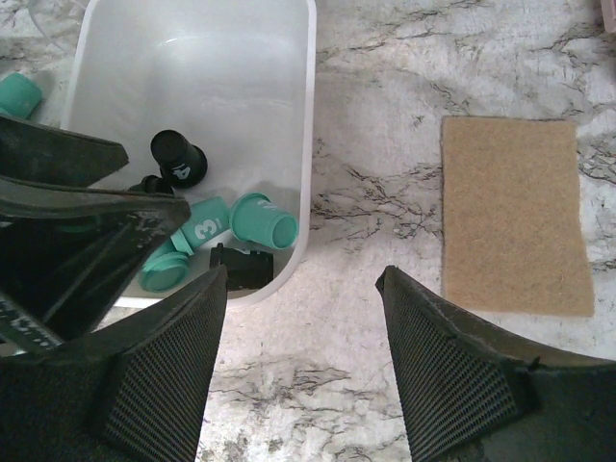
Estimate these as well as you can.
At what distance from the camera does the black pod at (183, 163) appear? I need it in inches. approximately 10.4 inches
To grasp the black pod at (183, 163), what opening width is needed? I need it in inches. approximately 1.8 inches
